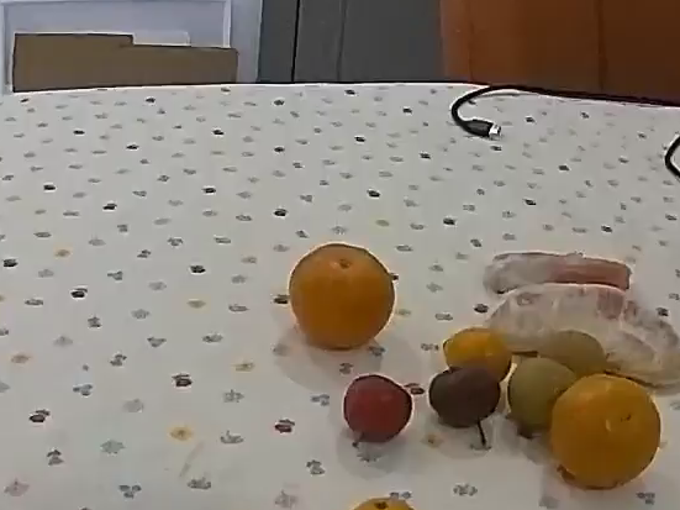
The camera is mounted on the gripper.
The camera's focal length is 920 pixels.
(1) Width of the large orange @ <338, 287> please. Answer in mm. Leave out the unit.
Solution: 41
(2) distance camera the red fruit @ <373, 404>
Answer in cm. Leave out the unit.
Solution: 31.8
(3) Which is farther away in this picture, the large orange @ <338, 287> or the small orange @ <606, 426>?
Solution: large orange
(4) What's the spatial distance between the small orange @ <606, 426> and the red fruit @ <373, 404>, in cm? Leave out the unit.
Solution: 8.0
